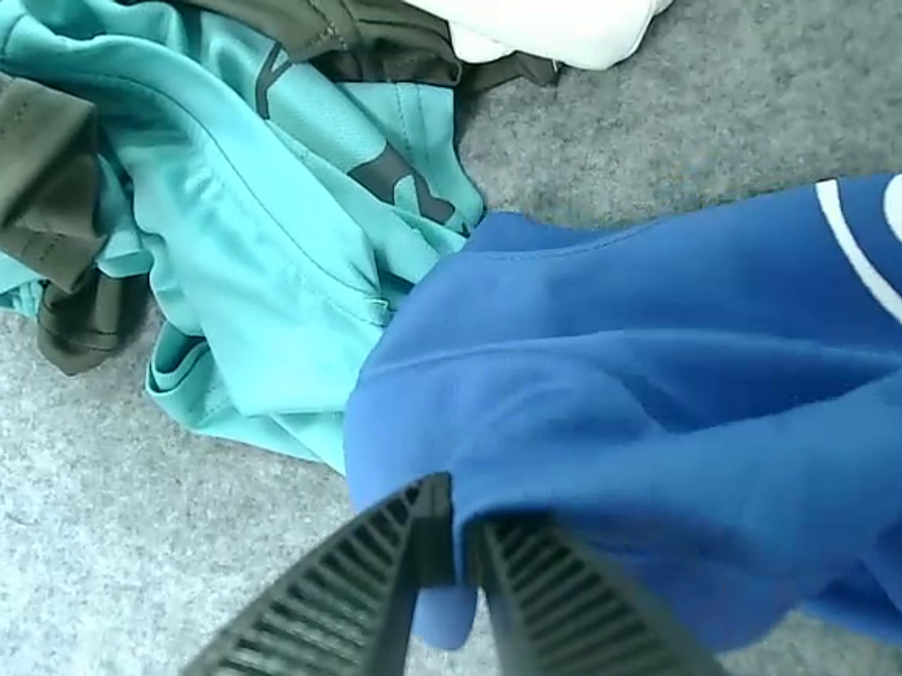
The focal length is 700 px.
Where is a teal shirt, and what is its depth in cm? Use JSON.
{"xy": [282, 198], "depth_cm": 20.5}
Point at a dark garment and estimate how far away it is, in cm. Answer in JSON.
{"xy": [50, 186], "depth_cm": 18.9}
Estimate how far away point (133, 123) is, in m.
0.221
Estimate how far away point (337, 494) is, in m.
0.254
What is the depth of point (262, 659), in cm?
8.7
